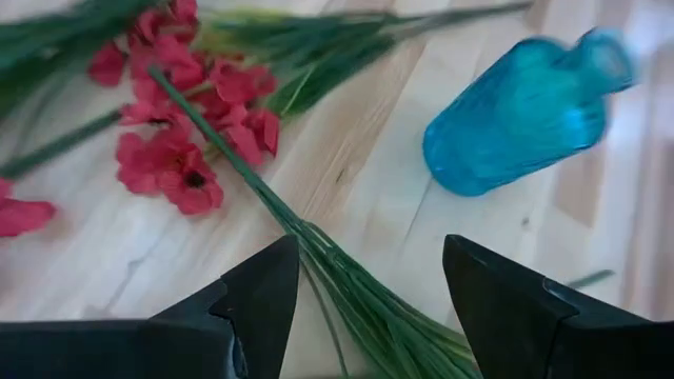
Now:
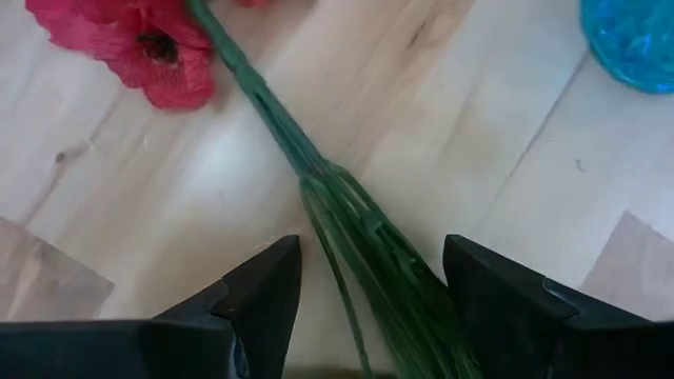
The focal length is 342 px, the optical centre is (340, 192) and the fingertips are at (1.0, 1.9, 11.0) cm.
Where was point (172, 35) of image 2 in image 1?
[201, 172]
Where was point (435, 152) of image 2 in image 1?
[358, 238]
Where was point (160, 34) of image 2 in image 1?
[194, 172]
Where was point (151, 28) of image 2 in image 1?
[188, 170]
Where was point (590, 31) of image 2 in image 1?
[430, 167]
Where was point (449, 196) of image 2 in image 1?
[369, 262]
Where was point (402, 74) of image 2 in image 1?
[334, 198]
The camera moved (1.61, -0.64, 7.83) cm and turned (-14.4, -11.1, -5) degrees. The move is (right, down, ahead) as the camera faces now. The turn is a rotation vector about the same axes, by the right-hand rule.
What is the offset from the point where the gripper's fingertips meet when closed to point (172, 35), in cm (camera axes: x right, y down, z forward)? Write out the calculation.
Same point in image 1: (201, 172)
Lens distortion: small
Without the rotation = (201, 172) rotated by (14.4, 11.1, 5) degrees = (275, 77)
Parallax in x = 275 - 172 = 103 px
Pixels from centre = 275 - 340 = -65 px
Depth = (focal length × move right - pixels from centre × move ahead) / parallax = (342 × 1.61 - (-65) × 7.83) / 103 = (550.62 - (-508.95)) / 103 = 1059.57 / 103 = 10.3 cm
Right of the camera = (x - centre x) × depth / focal length = (172 - 340) × 10.3 / 342 = -5.1 cm
Down from the camera = (y - centre y) × depth / focal length = (35 - 192) × 10.3 / 342 = -4.7 cm
Offset = (right, down, depth) - fingertips = (-5.1, -4.7, 10.3) - (1.0, 1.9, 11.0) = (-6.1, -6.6, -0.7) cm
Would closing now pinch that exact spot? no
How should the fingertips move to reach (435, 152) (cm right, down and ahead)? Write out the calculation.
Same point in image 1: (358, 238)
Lens distortion: small
Without the rotation = (358, 238) rotated by (14.4, 11.1, 5) degrees = (426, 156)
Parallax in x = 426 - 435 = -9 px, too small to triangulate
Depth ≈ 11.2 cm
Right of the camera = (x - centre x) × depth / focal length = (435 - 340) × 11.2 / 342 = 3.1 cm
Down from the camera = (y - centre y) × depth / focal length = (152 - 192) × 11.2 / 342 = -1.3 cm
Offset = (right, down, depth) - fingertips = (3.1, -1.3, 11.2) - (1.0, 1.9, 11.0) = (2.1, -3.2, 0.2) cm
Would closing now pinch that exact spot? no
